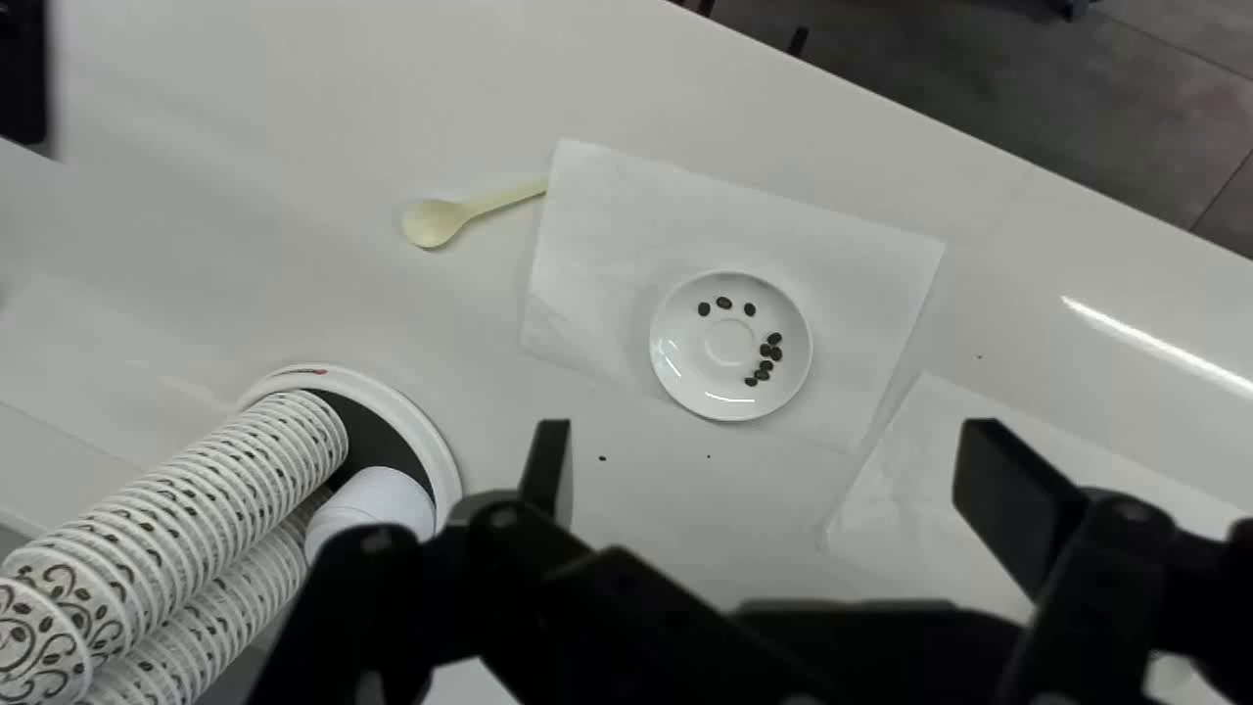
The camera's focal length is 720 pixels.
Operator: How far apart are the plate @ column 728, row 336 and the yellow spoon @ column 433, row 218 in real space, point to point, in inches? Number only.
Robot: 9.7
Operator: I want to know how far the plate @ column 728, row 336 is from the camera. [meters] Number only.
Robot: 0.536
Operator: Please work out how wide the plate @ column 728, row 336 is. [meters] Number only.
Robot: 0.120
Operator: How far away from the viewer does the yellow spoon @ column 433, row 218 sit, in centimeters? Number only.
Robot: 56.1
